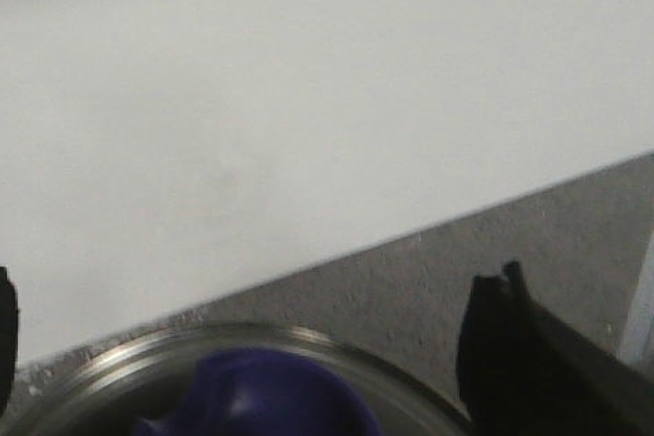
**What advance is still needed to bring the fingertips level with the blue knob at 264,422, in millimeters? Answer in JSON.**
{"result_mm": 39}

